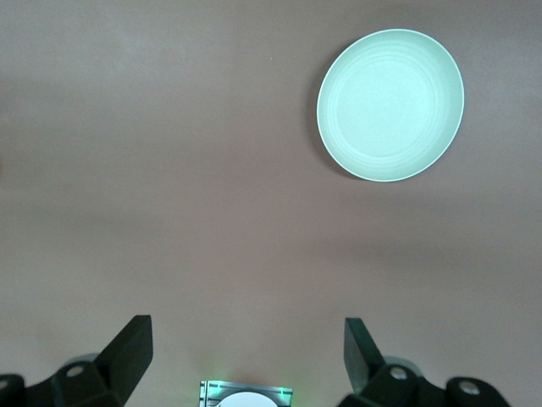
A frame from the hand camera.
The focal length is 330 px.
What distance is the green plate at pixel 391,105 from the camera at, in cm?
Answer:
about 52 centimeters
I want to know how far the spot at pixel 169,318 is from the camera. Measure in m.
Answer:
about 0.64 meters
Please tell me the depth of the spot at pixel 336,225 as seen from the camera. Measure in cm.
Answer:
about 58 centimeters
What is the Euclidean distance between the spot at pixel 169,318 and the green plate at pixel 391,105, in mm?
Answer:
about 560 millimeters
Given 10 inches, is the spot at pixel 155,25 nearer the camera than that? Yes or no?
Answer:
no
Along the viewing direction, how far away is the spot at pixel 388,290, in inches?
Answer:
about 24 inches
